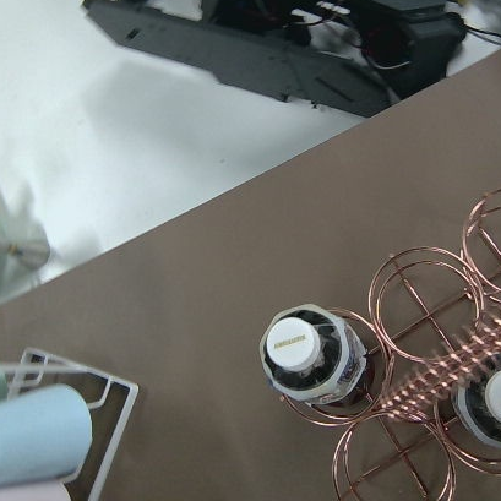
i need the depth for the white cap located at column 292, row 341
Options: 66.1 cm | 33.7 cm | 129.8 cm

33.7 cm

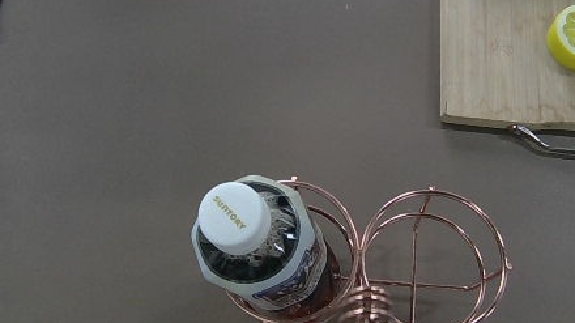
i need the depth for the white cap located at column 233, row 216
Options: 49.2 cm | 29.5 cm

29.5 cm

